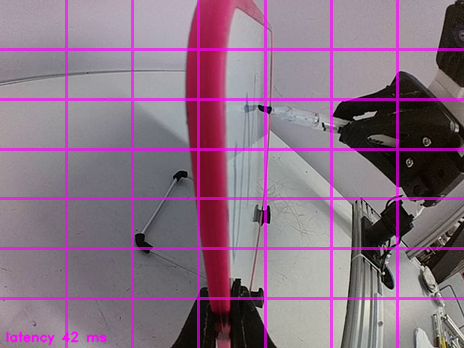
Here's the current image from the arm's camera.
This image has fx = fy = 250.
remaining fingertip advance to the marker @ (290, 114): 69mm
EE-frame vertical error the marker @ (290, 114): 58mm up
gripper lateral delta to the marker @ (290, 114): 35mm right
